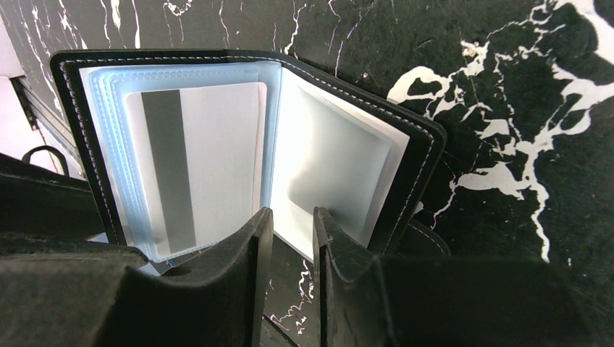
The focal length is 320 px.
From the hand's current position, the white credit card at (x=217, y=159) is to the left.
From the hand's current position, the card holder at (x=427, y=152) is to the right.
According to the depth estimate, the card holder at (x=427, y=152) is 10.5 centimetres from the camera.
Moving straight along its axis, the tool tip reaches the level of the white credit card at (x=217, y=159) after 1.3 centimetres.
